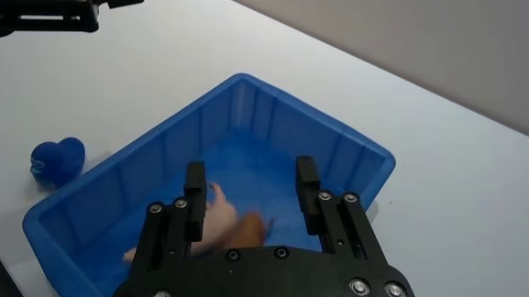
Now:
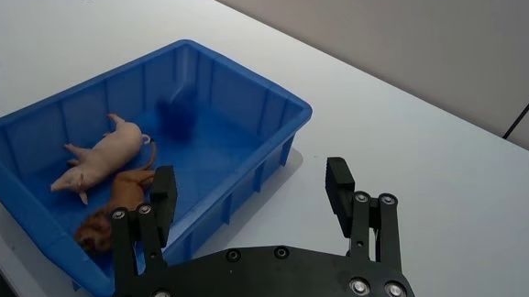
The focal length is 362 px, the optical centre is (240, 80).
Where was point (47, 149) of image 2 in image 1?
[105, 216]
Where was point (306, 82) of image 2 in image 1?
[367, 106]
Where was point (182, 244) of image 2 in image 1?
out of view
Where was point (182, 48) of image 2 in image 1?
[239, 84]
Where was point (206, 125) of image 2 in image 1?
[268, 168]
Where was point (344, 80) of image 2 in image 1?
[407, 101]
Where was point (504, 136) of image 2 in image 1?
out of view
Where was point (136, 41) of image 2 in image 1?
[179, 67]
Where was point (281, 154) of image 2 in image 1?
hidden
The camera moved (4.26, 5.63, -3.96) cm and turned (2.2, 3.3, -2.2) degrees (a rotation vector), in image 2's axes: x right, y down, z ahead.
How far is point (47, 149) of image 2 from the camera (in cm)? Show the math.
Same point in image 1: (105, 216)
Lens distortion: small
With the camera's turn undone = (105, 216) rotated by (-2.2, -3.3, 2.2) degrees = (73, 230)
Disparity in y = 230 − 149 = 81 px
Pixels from centre = 230 − 80 = 150 px
Depth = (focal length × move down − pixels from centre × move ahead) / disparity = (362 × 5.63 − 150 × (-3.96)) / 81 = (2038.06 − (-594)) / 81 = 2632.06 / 81 = 32.5 cm
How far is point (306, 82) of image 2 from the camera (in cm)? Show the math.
Same point in image 1: (367, 106)
Lens distortion: small
With the camera's turn undone = (367, 106) rotated by (-2.2, -3.3, 2.2) degrees = (343, 124)
Disparity in y = 124 − 82 = 42 px
Pixels from centre = 124 − 80 = 44 px
Depth = (focal length × move down − pixels from centre × move ahead) / disparity = (362 × 5.63 − 44 × (-3.96)) / 42 = (2038.06 − (-174.24)) / 42 = 2212.3 / 42 = 52.7 cm
